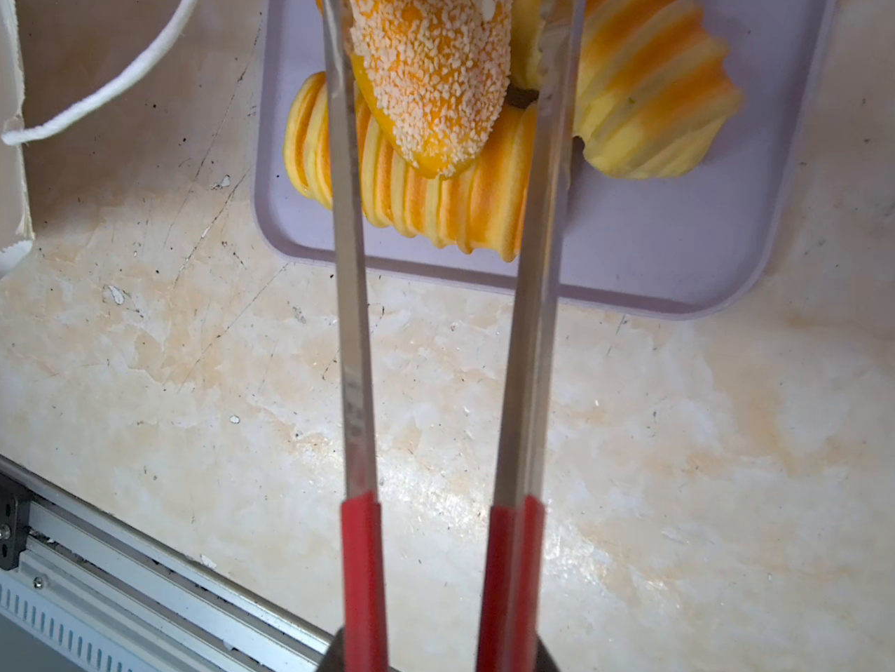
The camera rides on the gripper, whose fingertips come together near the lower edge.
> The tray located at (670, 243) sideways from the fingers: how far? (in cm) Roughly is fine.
Right 11 cm
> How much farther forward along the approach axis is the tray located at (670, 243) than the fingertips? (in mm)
163 mm
